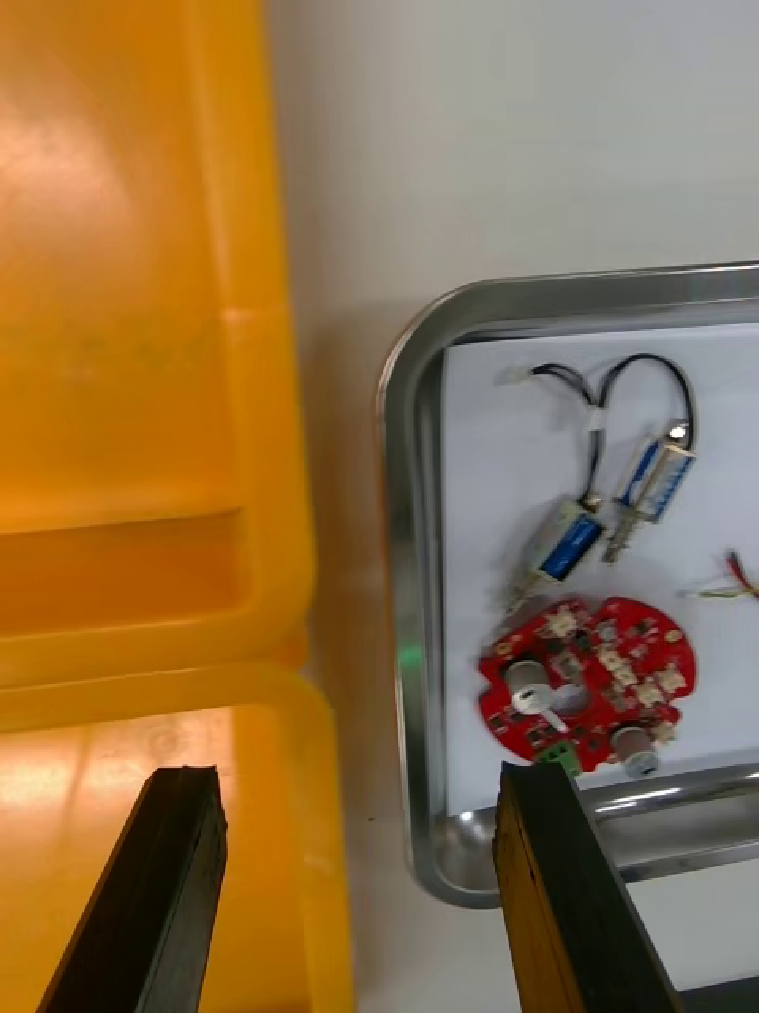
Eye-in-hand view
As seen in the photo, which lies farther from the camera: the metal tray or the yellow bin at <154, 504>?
the metal tray

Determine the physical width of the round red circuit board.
0.090 m

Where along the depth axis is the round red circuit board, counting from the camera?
0.253 m

